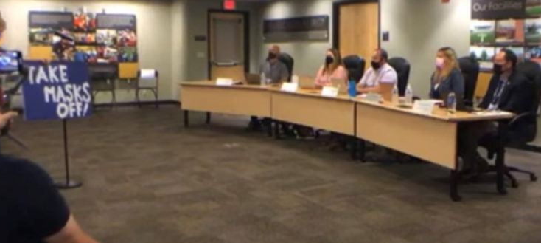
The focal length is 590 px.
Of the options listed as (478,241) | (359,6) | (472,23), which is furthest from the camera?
(359,6)

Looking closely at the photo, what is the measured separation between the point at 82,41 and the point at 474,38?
24.1 feet

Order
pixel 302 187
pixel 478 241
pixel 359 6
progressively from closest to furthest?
pixel 478 241, pixel 302 187, pixel 359 6

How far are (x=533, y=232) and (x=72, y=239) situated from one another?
3.32 m

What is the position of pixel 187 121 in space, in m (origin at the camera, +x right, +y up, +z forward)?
(-1.26, 0.00, 8.90)

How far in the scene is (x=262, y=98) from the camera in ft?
25.1

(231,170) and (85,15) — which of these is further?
(85,15)

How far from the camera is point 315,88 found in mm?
7221

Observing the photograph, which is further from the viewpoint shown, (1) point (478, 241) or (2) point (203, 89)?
(2) point (203, 89)

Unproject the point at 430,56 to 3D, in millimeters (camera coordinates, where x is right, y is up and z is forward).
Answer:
(2309, 938, 8470)

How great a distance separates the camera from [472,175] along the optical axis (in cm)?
506

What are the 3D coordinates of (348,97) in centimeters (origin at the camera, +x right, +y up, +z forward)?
(81, 24, 607)

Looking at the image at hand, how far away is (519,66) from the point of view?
5.29 m

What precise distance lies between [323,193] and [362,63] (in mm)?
3091

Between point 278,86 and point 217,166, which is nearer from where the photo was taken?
point 217,166

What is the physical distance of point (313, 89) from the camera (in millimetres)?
7104

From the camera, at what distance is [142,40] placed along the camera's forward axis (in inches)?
477

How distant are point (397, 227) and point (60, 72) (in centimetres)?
293

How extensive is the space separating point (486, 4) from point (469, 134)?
3.26m

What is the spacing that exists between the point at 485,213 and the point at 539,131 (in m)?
3.12

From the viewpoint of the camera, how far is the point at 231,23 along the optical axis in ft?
42.1

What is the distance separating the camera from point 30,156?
6.46 m

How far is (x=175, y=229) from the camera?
3.87 meters
